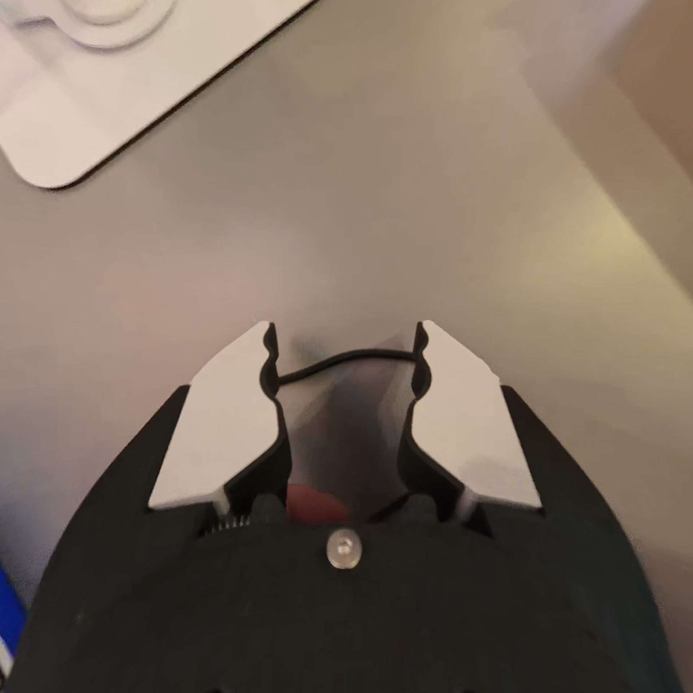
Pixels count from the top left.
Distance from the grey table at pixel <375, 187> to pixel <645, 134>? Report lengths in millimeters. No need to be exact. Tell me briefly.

Pixel <645, 134> and the grey table at pixel <375, 187> sit about 137 millimeters from each other.

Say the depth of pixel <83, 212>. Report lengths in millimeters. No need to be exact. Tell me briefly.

The range from the camera to pixel <83, 212> is 174 millimeters.

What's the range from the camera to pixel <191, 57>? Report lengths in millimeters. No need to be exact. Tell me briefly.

The distance from the camera to pixel <191, 57> is 168 millimeters.

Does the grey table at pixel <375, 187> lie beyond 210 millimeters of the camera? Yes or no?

No.

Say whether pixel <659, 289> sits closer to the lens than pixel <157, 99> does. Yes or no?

Yes.

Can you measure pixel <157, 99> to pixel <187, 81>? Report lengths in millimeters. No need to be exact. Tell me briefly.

The real-world distance between pixel <157, 99> and pixel <187, 81> is approximately 20 millimeters.

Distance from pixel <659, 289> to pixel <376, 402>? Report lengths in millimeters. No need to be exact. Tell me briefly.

Pixel <376, 402> and pixel <659, 289> sit about 149 millimeters from each other.

